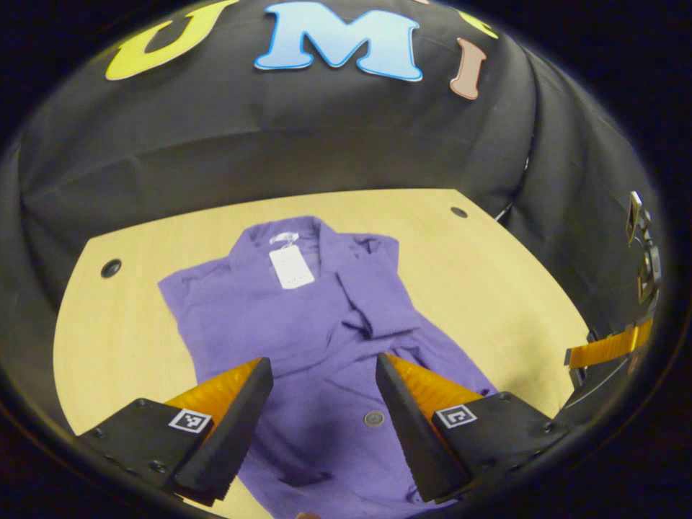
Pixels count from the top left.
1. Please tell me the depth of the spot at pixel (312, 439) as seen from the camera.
17.2 cm
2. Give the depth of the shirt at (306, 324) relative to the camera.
27.4 cm
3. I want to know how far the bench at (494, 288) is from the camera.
40.2 cm
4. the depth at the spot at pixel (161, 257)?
35.0 cm
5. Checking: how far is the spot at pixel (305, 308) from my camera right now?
29.2 cm
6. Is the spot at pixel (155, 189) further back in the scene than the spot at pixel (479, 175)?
No
